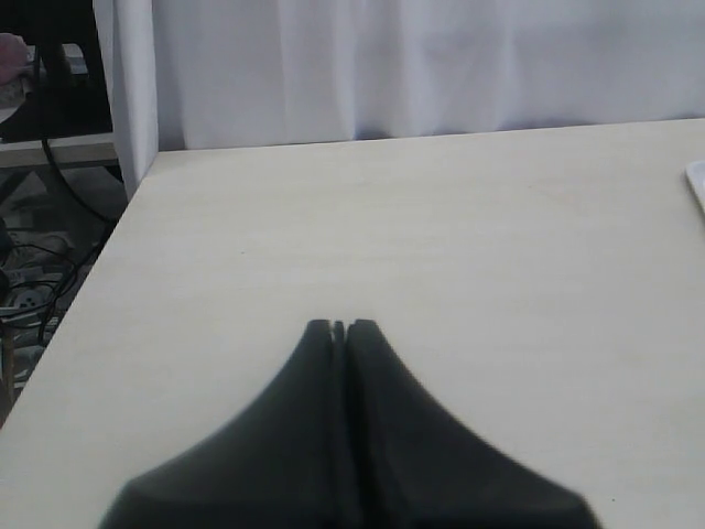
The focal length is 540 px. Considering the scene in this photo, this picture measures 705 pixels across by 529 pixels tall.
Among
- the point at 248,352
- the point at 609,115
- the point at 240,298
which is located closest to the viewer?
the point at 248,352

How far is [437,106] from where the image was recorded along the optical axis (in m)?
0.672

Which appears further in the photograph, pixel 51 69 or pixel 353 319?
pixel 51 69

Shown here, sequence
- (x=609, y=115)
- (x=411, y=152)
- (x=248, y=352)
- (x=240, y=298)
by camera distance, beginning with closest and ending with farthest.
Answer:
(x=248, y=352), (x=240, y=298), (x=411, y=152), (x=609, y=115)

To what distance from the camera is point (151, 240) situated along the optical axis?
0.506 m

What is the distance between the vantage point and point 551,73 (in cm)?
66.4

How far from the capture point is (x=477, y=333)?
38.5 cm

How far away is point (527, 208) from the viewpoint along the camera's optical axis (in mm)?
524

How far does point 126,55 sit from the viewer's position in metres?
0.580

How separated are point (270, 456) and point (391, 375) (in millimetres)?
32

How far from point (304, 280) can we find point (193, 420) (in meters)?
0.147

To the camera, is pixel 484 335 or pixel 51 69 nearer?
pixel 484 335

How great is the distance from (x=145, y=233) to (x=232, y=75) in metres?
0.221

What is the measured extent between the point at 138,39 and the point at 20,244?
149.9cm

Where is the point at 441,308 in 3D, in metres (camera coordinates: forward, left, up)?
(0.409, -0.069, -0.051)

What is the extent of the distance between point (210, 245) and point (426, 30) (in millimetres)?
347

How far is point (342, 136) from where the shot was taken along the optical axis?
676 millimetres

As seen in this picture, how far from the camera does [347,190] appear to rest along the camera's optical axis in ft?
1.873

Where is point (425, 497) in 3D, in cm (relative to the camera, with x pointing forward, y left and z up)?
(5.5, -0.8, -2.6)

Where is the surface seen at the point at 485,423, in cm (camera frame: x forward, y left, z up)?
(32.2, -8.0, -10.8)

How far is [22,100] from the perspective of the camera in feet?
2.825

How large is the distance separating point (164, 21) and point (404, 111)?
0.288m

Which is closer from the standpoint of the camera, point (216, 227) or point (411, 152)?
point (216, 227)
